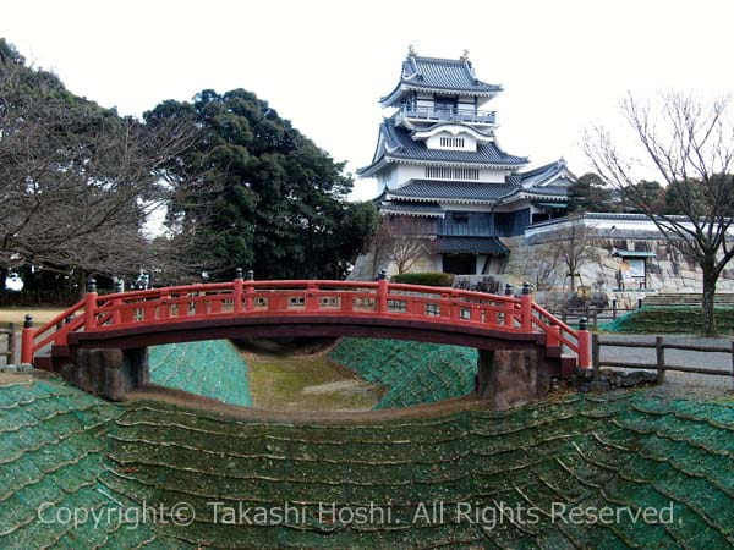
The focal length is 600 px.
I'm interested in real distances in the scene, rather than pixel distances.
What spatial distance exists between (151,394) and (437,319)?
586cm

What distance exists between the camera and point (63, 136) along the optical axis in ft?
60.0

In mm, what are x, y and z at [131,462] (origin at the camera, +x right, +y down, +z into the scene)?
(-3649, 2910, 9367)

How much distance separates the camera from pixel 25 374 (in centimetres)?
1083

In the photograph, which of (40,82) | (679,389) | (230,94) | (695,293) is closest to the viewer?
(679,389)

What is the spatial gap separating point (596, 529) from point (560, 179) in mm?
34516

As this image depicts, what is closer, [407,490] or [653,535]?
[653,535]

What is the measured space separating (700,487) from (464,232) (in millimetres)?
34115

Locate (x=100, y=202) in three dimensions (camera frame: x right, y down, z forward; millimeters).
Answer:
(-6516, -1783, 14805)

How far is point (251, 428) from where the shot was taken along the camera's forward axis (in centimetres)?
1061

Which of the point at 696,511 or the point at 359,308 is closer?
the point at 696,511

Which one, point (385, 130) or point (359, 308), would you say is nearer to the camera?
point (359, 308)

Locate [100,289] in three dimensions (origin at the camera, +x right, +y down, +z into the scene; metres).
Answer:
(-15.65, 0.83, 35.56)

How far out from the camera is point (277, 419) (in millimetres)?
11141

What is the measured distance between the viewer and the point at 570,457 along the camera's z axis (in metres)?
9.10

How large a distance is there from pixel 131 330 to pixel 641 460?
29.7 ft

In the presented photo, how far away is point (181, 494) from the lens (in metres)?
8.93

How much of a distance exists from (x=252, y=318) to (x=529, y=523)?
6.13m

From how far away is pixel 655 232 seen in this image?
110ft

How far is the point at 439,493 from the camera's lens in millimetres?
9289

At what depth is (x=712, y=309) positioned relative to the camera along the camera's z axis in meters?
17.0

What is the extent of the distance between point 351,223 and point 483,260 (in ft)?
38.3

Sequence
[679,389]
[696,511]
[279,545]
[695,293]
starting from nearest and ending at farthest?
[696,511], [279,545], [679,389], [695,293]
